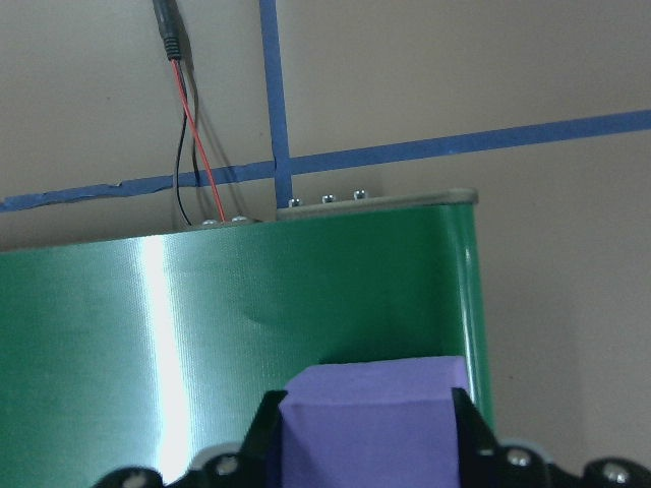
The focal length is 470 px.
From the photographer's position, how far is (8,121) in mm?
315

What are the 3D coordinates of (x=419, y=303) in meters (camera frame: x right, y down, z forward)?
(0.036, 0.024, 0.187)

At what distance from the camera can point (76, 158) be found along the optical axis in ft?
0.99

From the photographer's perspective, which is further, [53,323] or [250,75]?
[250,75]

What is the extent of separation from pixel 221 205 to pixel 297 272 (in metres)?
0.10

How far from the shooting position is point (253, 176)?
0.900 ft

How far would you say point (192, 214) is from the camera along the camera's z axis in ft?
0.93

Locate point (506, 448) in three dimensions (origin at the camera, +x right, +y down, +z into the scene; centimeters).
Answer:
(4.3, 5.0, 11.5)

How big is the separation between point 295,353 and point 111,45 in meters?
0.24

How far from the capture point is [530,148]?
0.24 metres

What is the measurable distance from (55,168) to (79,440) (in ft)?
0.58

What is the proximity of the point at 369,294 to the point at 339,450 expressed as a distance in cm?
6.9

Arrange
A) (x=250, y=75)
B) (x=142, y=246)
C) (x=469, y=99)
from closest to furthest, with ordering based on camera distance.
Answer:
(x=142, y=246) → (x=469, y=99) → (x=250, y=75)

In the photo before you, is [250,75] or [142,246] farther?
[250,75]

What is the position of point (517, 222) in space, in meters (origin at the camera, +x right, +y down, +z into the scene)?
(0.096, -0.011, 0.241)

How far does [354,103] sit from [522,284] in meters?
0.13

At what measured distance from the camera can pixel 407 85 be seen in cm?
25.6

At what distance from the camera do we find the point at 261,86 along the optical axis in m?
0.28

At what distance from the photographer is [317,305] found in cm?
19.5

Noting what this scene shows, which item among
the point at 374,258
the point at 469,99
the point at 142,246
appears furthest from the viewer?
the point at 469,99

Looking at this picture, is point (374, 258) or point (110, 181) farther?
point (110, 181)

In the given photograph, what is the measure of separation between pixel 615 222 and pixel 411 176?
0.10 metres

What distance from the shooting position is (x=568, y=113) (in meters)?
0.24
